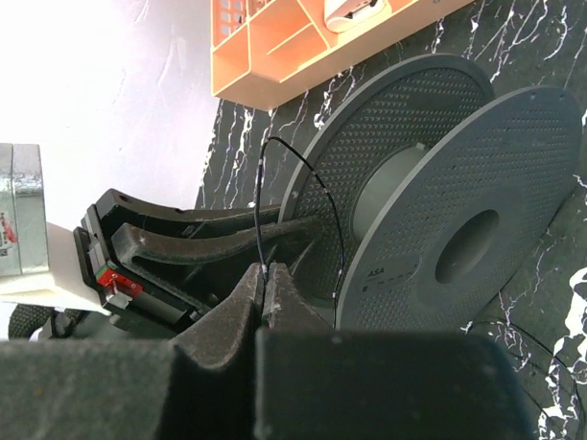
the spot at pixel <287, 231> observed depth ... 23.3 centimeters
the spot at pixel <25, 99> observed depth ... 55.9 centimeters
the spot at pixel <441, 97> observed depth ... 25.6 centimeters
